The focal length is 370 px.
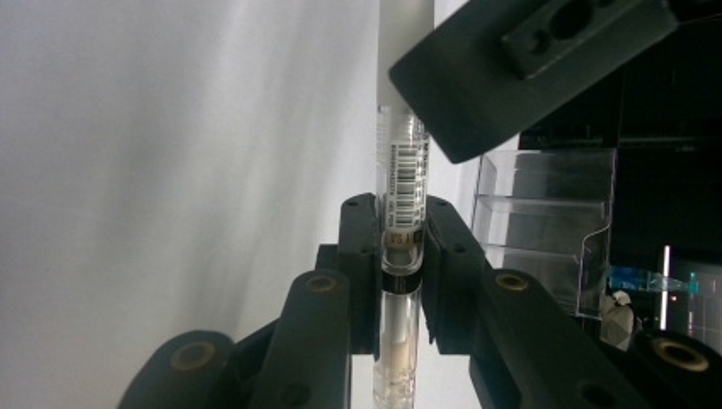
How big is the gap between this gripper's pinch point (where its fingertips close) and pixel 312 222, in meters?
0.048

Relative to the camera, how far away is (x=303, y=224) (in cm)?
14.6

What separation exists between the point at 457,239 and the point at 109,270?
3.27 inches

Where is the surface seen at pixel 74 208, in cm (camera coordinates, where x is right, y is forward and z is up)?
(-6.5, 8.3, -0.1)

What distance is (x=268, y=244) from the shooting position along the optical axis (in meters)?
0.132

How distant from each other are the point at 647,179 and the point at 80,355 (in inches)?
76.04

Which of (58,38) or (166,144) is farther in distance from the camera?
(166,144)

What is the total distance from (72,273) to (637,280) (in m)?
1.447

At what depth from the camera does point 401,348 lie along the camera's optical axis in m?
0.087

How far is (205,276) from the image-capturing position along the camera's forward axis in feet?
0.366

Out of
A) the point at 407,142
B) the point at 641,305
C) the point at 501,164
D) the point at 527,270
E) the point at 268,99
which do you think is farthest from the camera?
the point at 641,305

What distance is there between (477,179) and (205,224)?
263mm

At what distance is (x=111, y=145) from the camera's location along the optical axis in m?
0.088

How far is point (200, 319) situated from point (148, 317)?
0.051 feet

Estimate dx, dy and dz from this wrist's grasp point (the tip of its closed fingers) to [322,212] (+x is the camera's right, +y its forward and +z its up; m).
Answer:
(-0.025, 0.043, 0.003)

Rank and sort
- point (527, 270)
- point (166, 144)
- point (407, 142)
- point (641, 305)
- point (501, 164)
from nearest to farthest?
1. point (407, 142)
2. point (166, 144)
3. point (527, 270)
4. point (501, 164)
5. point (641, 305)

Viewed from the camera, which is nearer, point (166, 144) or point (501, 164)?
point (166, 144)

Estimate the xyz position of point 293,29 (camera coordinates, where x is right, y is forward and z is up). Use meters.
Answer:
(-0.024, 0.136, 0.064)

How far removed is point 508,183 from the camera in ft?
1.014

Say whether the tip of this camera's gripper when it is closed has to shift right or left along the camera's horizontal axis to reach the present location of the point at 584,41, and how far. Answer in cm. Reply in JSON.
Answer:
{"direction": "right", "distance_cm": 2.5}

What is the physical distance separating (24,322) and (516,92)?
0.350 ft

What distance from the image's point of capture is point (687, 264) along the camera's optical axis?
4.311 feet

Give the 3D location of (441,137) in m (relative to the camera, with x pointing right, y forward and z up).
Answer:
(0.015, 0.069, 0.012)

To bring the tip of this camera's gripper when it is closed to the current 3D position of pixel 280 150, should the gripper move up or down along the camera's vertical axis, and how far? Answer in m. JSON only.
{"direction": "up", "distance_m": 0.026}

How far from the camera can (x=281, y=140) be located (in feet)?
0.439

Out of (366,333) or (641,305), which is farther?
(641,305)

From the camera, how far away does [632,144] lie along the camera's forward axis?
5.286 feet
